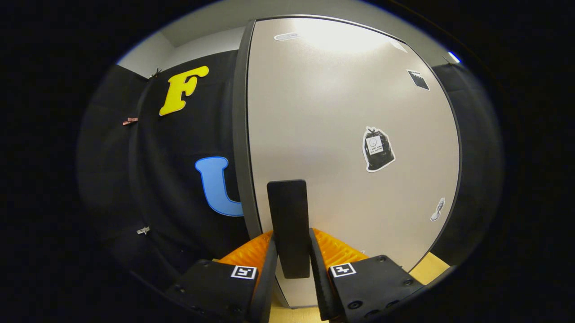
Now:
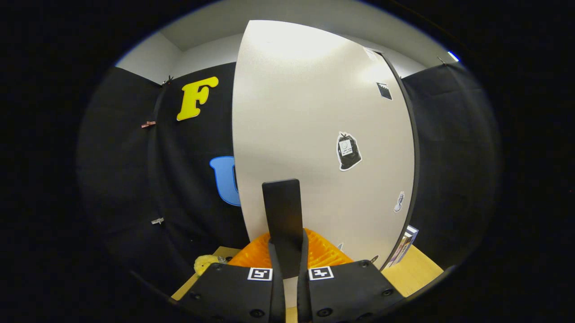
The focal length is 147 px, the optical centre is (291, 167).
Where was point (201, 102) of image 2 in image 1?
[187, 94]
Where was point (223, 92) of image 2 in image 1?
[213, 82]
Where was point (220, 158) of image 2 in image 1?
[207, 159]
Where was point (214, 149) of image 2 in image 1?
[200, 148]
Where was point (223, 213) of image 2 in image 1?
[211, 222]
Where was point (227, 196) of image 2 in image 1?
[216, 203]
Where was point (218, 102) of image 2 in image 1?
[207, 94]
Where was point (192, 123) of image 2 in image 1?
[177, 118]
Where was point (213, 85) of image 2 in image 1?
[202, 75]
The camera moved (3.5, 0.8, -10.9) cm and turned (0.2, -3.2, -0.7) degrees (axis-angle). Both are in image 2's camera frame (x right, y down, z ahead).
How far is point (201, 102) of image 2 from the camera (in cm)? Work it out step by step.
Same point in image 1: (187, 94)
Lens distortion: too large to triangulate
Estimated depth ≈ 61.5 cm
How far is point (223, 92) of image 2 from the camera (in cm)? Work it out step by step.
Same point in image 1: (213, 82)
Lens distortion: too large to triangulate
Estimated depth ≈ 62.8 cm
